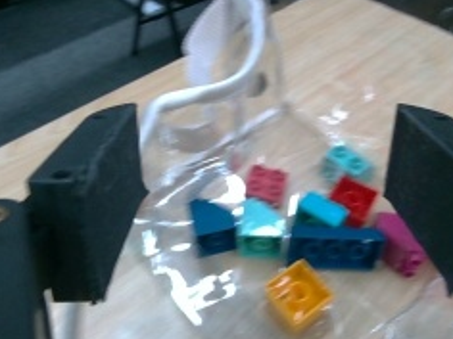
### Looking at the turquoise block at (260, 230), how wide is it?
0.031 meters.

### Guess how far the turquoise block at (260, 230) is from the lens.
0.284 meters.

